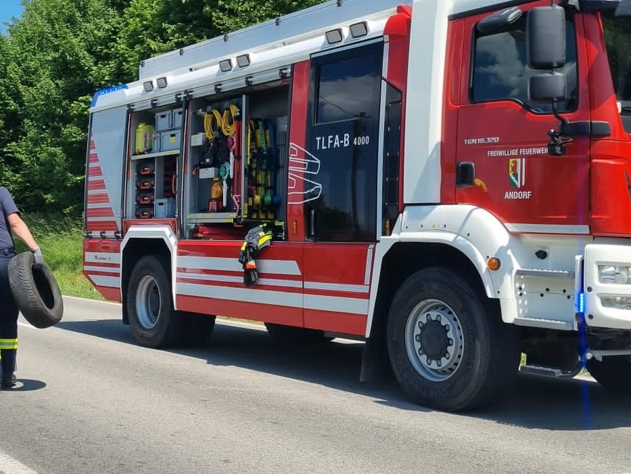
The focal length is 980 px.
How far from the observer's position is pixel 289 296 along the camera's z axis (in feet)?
30.2

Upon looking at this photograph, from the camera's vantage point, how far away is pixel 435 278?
304 inches

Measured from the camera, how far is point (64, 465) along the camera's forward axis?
5735mm

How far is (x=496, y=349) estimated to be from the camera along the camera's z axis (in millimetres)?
7312

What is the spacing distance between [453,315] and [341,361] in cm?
309

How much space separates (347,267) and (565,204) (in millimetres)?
2197

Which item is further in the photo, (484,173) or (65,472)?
(484,173)

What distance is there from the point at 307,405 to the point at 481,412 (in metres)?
1.30

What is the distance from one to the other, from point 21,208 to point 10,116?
404 centimetres

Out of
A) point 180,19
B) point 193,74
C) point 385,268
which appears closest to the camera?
point 385,268

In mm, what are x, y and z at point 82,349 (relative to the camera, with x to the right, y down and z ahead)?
(-2702, 1303, 11127)

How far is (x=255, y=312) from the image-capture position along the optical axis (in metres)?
9.69

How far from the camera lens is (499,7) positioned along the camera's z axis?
7.48 m

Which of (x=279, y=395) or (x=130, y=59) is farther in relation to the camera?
(x=130, y=59)

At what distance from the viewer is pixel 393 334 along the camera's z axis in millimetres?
8046

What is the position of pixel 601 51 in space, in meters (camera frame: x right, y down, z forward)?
(1.91, -1.26, 7.00)

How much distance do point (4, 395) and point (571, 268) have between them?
457cm

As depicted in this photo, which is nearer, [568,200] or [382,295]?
[568,200]

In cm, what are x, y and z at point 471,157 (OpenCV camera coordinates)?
(113, -59, 753)

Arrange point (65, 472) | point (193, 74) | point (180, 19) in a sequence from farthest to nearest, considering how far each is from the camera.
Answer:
point (180, 19)
point (193, 74)
point (65, 472)

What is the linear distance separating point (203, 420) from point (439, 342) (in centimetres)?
193

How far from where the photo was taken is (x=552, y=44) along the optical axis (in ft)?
22.1

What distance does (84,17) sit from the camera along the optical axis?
32887 millimetres
